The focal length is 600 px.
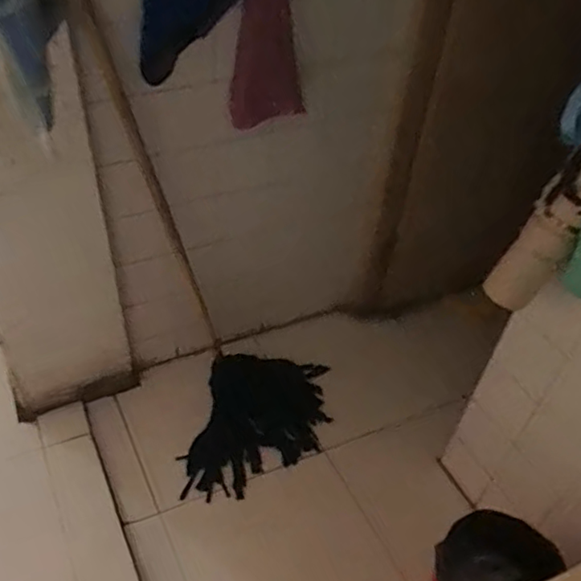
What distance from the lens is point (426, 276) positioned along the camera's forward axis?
74.44 inches

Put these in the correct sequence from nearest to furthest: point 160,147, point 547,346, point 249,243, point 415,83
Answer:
point 547,346, point 160,147, point 415,83, point 249,243

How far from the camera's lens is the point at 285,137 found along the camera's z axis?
59.58 inches

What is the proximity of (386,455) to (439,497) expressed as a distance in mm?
176

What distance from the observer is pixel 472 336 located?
193.1cm

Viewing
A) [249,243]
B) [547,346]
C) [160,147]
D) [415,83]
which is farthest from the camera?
[249,243]

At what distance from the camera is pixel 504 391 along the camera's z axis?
1.335 m

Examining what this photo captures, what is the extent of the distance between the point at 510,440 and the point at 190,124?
99.8cm

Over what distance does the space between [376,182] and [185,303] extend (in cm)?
63.3

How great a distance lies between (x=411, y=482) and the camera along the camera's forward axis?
1526 millimetres

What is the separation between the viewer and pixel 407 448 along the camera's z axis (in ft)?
5.384

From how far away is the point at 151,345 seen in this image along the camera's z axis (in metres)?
1.687

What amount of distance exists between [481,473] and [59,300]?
1.179 m

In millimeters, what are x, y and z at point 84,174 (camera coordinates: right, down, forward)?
(-483, -270, 1380)

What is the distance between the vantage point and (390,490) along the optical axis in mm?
1507

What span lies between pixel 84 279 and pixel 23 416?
0.413m

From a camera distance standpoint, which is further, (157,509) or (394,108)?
(394,108)

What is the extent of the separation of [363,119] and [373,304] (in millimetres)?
591

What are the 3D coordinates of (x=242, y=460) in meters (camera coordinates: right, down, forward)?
(-0.128, 0.452, 1.545)

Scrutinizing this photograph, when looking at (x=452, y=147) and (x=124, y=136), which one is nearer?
(x=124, y=136)

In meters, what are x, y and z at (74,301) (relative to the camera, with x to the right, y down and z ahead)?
(-0.599, 0.031, 1.601)

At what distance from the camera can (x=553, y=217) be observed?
104.9cm
